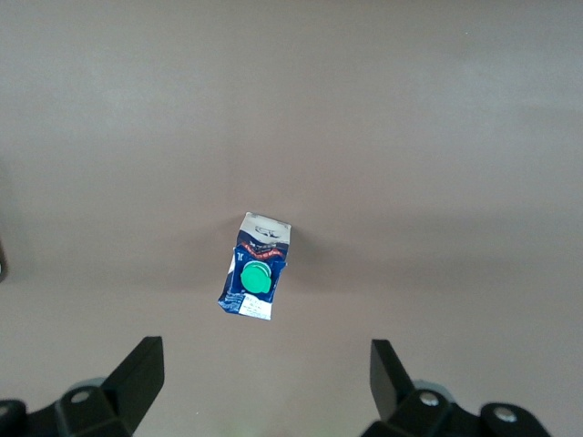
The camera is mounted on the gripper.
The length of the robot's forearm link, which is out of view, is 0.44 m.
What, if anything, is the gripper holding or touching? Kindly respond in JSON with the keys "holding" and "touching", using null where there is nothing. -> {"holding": null, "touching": null}
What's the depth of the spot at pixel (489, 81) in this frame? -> 52.6 cm.
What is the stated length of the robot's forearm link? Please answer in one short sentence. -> The stated length of the forearm link is 0.44 m.
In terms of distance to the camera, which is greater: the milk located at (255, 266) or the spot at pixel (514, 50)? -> The spot at pixel (514, 50).
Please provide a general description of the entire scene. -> A small carton, mainly blue and white with a green cap, is seen near the middle of a plain, pale surface. Two black gripper fingers extend into view from the lower corners. A small part of a dark object is also visible at the left edge.
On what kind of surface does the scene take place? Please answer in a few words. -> A plain, pale grey surface
